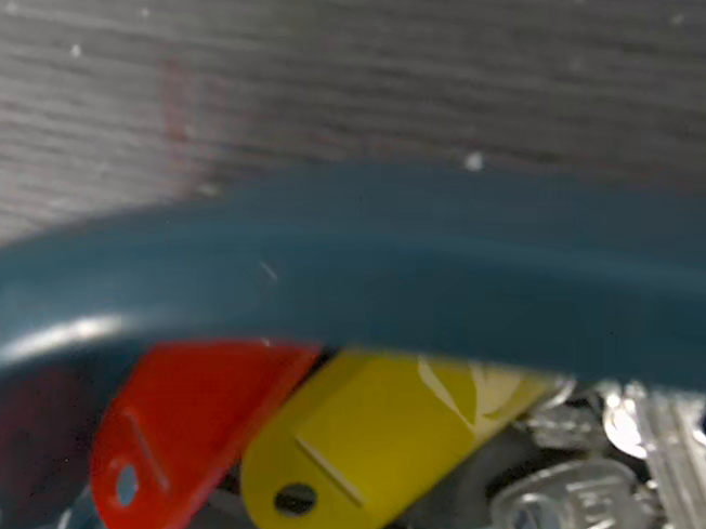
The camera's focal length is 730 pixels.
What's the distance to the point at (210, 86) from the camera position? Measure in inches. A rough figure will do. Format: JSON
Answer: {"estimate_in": 4}
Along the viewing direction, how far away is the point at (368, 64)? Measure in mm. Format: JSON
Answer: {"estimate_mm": 96}
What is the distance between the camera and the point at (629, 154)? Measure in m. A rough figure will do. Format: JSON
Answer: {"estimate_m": 0.10}
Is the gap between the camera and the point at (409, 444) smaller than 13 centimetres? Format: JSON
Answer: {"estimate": true}
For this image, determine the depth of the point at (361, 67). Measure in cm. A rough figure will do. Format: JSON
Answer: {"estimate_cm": 10}
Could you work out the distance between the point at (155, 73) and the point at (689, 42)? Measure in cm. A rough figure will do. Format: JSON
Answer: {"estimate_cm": 7}
